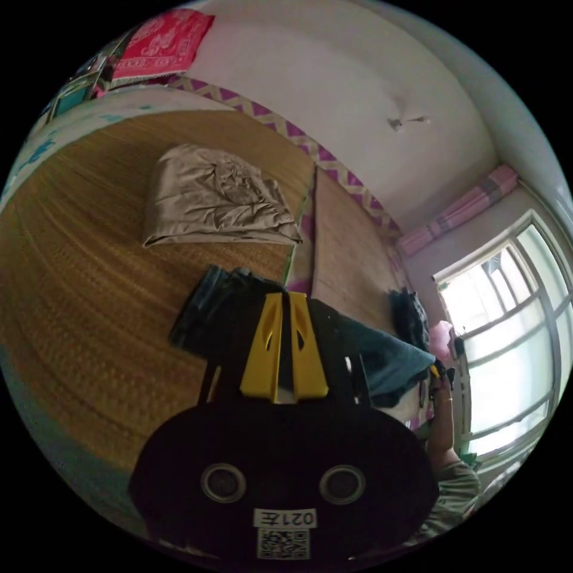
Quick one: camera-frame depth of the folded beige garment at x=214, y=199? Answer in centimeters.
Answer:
35.0 centimeters.
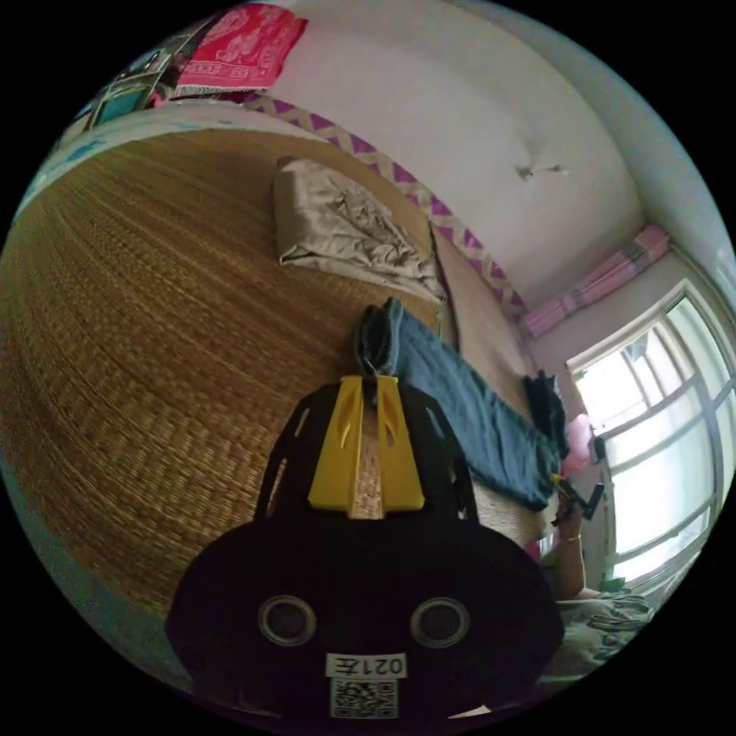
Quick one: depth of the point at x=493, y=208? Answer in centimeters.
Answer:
131.3 centimeters.
